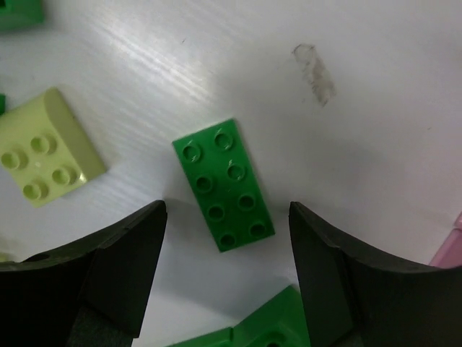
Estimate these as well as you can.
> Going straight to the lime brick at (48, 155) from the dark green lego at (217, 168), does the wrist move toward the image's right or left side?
Left.
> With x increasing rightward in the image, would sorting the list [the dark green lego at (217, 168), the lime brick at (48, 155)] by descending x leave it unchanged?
Yes.
